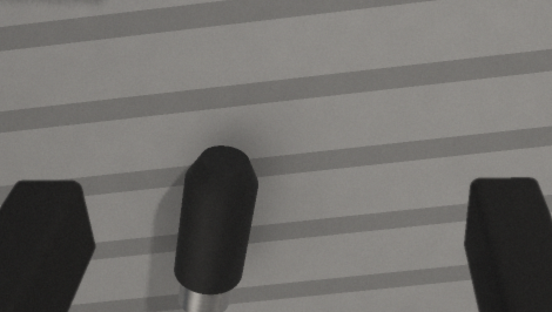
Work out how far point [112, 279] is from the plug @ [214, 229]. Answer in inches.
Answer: 2.2 inches
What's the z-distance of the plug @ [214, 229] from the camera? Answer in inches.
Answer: 7.8 inches
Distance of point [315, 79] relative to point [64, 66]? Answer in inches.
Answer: 2.6 inches
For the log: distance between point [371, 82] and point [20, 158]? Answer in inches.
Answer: 4.0 inches
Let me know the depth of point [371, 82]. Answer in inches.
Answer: 7.7 inches
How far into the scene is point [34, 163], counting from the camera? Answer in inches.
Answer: 8.4 inches
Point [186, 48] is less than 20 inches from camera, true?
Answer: yes
